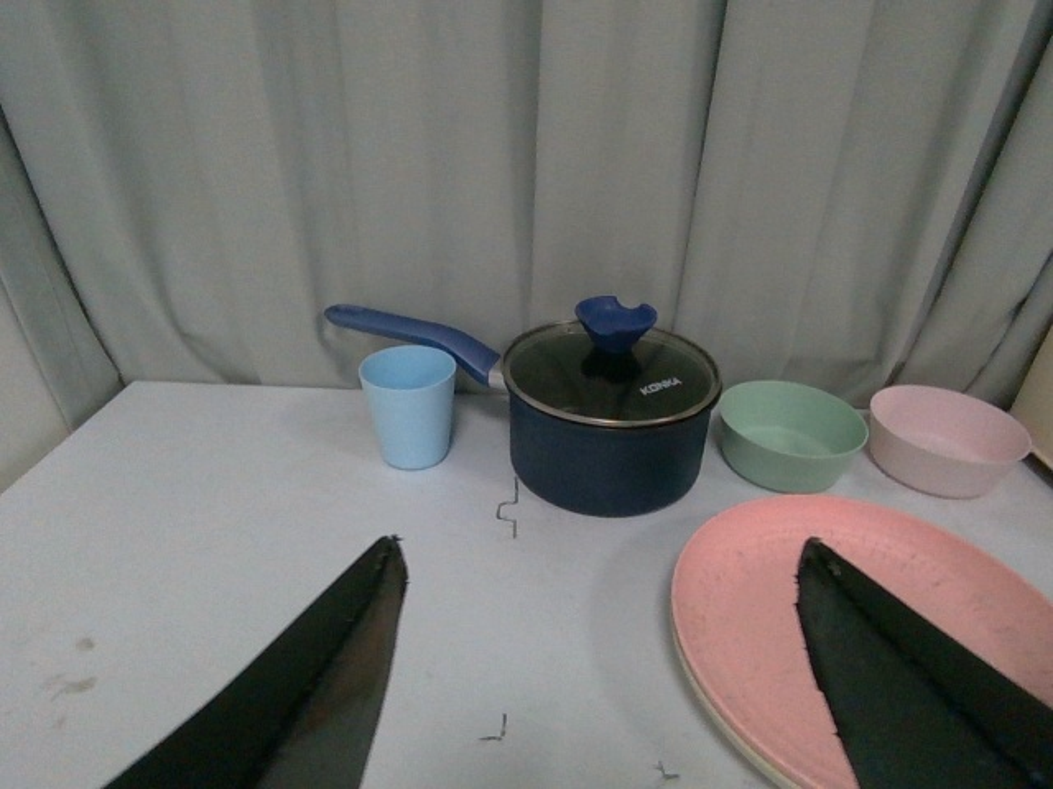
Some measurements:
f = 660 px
Input: Hit the pink bowl @ [918, 447] from its left side, as seen in the image: would it move toward the picture's middle?
Output: no
Input: Which way should the wrist camera pan, right or left, to bring the green bowl @ [792, 436] to the middle of the image?
Output: right
Input: To slide the pink bowl @ [918, 447] to the nearest side edge of the photo, which way should it move, right or left?
Output: right
